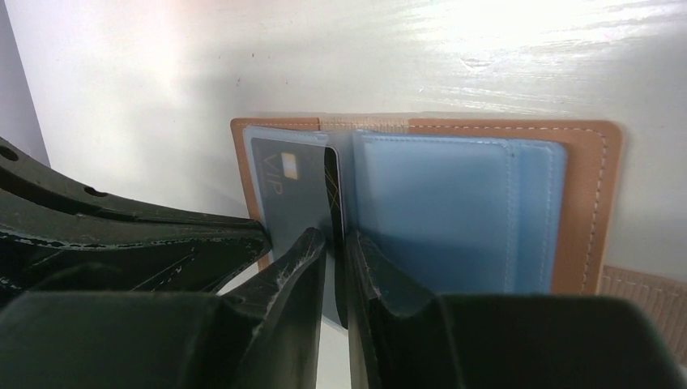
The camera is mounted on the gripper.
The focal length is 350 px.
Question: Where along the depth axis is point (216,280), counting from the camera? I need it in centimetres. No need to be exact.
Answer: The z-distance from the camera to point (216,280) is 17 cm.

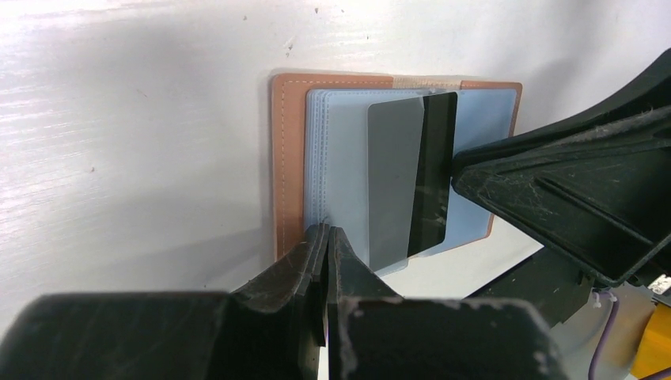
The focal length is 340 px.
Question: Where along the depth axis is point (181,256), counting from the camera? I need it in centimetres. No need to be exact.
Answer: The z-distance from the camera to point (181,256) is 13 cm.

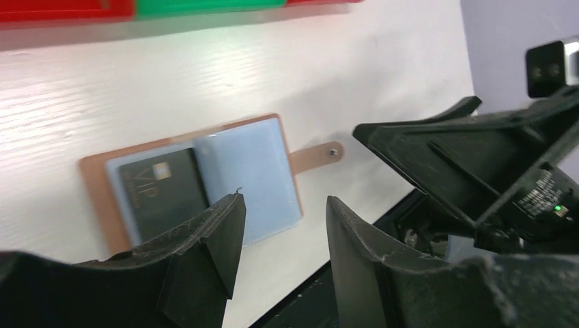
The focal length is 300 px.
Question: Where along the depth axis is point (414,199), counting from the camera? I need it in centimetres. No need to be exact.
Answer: The z-distance from the camera to point (414,199) is 43 cm.

